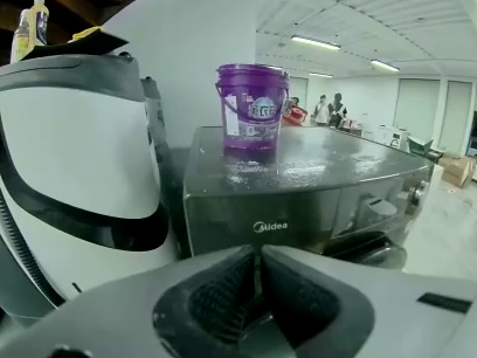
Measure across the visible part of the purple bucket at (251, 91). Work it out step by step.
Actual size ~ 13.9 cm
Edges: (221, 107), (283, 107)
Apparent size = 283 - 221 = 62 px
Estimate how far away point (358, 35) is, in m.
2.985
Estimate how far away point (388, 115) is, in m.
4.732
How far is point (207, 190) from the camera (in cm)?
20.8
